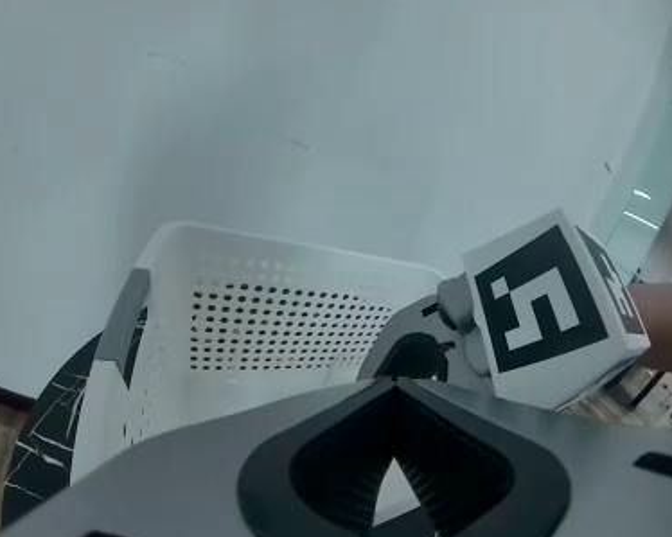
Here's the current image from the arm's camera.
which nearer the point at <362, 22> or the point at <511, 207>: The point at <362, 22>.
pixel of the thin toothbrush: No thin toothbrush visible.
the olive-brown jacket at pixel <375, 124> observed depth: Not visible.
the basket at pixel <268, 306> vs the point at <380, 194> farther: The point at <380, 194>.
